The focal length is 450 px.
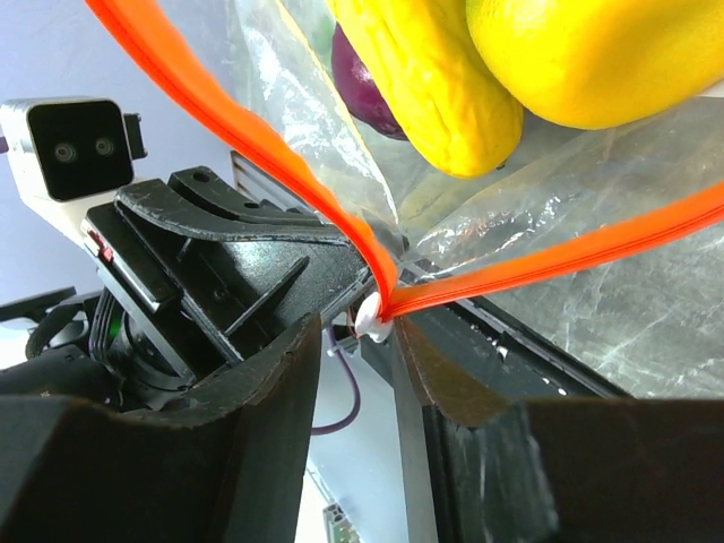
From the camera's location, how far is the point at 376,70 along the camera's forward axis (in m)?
0.159

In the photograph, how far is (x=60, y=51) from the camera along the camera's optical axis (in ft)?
1.583

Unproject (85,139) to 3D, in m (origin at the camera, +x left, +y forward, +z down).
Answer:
(0.128, 0.198, -0.058)

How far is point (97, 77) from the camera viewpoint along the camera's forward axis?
1.674ft

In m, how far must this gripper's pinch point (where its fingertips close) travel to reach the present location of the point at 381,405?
0.342

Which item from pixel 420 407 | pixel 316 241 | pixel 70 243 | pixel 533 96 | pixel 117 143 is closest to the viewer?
pixel 420 407

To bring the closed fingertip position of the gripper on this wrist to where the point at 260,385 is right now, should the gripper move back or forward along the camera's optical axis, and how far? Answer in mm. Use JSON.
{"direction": "back", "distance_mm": 63}

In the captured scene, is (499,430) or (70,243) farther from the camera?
(70,243)

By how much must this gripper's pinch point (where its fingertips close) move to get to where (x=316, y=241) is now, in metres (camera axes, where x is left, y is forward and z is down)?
(0.015, 0.014, -0.029)

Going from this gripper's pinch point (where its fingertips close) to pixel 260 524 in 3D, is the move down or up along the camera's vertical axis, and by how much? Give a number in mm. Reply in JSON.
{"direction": "down", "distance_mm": 27}

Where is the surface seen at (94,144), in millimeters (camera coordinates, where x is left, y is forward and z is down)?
(127, 202, -57)

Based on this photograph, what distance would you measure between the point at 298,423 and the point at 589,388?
0.627 ft

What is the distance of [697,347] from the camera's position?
0.612 feet

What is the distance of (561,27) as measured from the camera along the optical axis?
0.365 ft

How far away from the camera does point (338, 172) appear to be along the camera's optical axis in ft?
0.561

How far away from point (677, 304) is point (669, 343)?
1.9 centimetres

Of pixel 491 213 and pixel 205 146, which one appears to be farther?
pixel 205 146

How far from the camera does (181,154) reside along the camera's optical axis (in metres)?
0.599

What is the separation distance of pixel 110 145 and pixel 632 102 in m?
0.216

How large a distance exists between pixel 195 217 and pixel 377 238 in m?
0.081

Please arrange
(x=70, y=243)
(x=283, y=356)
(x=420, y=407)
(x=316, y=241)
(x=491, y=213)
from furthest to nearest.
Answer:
1. (x=70, y=243)
2. (x=491, y=213)
3. (x=316, y=241)
4. (x=283, y=356)
5. (x=420, y=407)

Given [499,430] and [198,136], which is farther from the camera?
[198,136]

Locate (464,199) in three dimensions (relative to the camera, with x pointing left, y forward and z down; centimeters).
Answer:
(-5.5, 26.3, -4.1)

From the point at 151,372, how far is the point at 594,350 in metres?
0.228

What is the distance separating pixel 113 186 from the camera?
21.3 cm

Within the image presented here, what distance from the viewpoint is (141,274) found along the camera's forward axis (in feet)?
0.596

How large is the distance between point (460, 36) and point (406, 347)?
0.338ft
